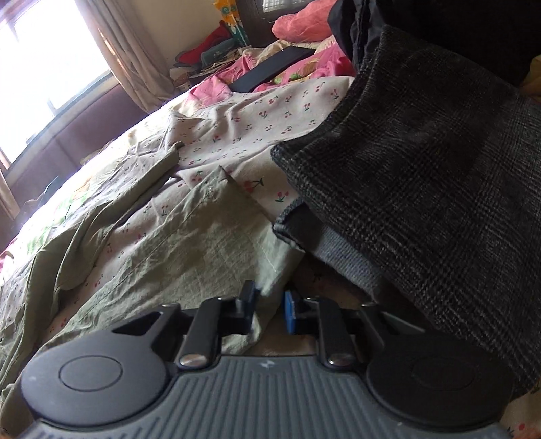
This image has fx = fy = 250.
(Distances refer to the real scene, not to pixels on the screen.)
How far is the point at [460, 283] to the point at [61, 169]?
226.6 cm.
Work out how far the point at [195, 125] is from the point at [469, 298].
45.4 cm.
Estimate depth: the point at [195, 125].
41.6 cm.
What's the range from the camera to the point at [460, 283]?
8.1 cm.
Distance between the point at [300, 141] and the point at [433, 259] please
10.2 cm.
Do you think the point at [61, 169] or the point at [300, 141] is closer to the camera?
The point at [300, 141].
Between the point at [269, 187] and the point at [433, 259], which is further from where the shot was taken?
The point at [269, 187].
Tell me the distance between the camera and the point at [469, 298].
7.6 cm.
